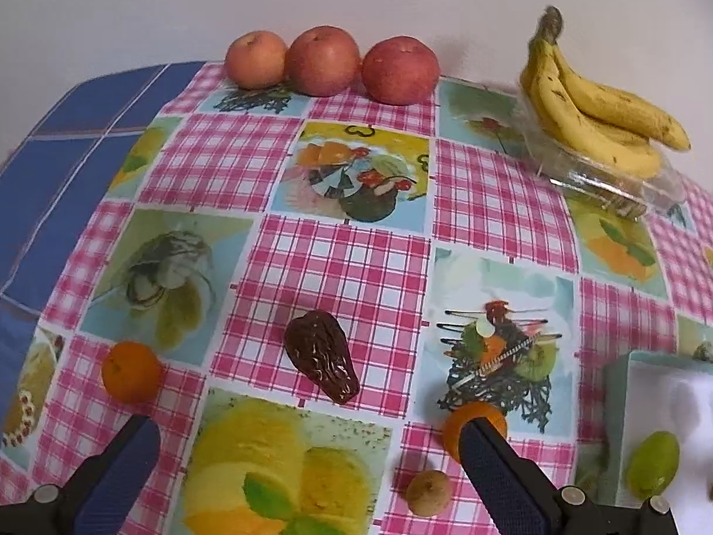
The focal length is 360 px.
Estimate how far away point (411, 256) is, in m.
0.24
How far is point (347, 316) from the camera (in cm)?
22.6
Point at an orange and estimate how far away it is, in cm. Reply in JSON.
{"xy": [132, 373], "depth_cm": 19.2}
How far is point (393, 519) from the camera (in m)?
0.17
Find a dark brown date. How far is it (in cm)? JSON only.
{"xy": [315, 339], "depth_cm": 19.2}
